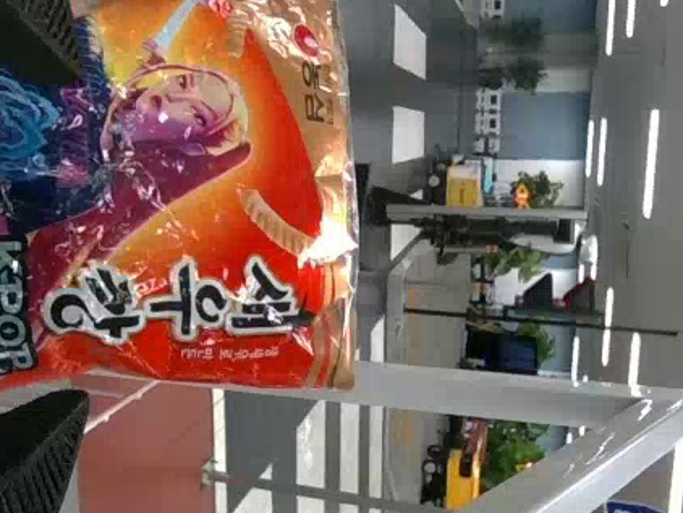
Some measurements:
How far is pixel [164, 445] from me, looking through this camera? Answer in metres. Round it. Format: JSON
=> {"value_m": 2.25}
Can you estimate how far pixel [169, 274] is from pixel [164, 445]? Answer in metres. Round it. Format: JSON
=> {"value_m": 2.20}
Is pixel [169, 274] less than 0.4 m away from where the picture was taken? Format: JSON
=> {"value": true}
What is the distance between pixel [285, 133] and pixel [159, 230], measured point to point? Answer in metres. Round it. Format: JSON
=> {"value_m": 0.06}
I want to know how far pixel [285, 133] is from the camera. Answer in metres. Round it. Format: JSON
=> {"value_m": 0.25}
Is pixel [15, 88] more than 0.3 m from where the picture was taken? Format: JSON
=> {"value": false}
